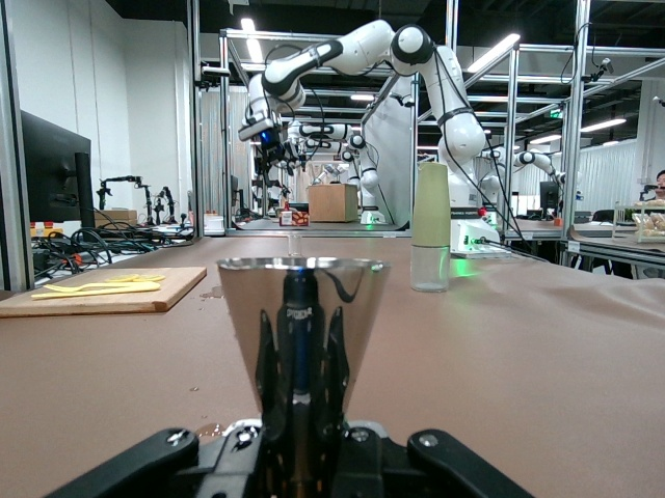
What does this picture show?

A gripper faces a shiny metal cup on a brown-covered table in a robotics workspace, with yellow utensils on a wooden board to the left and white robot arms in the background.

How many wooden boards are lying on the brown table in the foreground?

There is one wooden board.

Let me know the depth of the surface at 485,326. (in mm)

Roughly 523 mm.

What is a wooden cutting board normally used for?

It is normally used as a surface for chopping and preparing food.

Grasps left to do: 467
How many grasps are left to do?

There are 467 grasps left to do.

